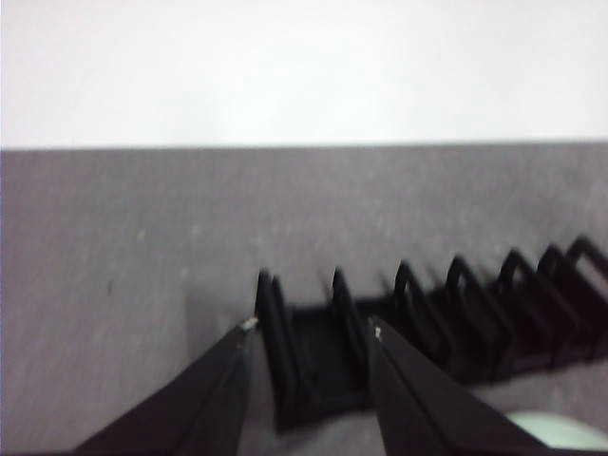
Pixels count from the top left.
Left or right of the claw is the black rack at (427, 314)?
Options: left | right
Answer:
right
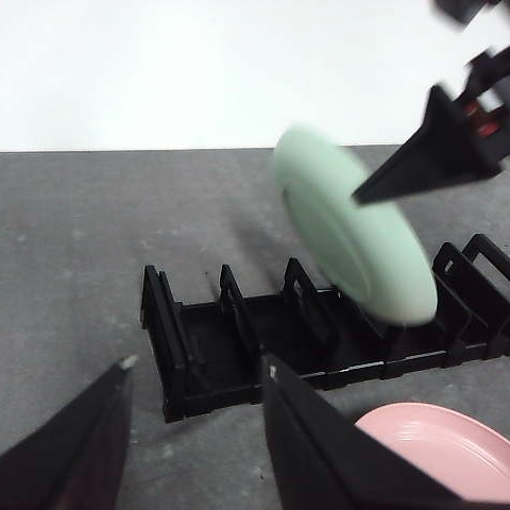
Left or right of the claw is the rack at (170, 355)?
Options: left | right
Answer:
left
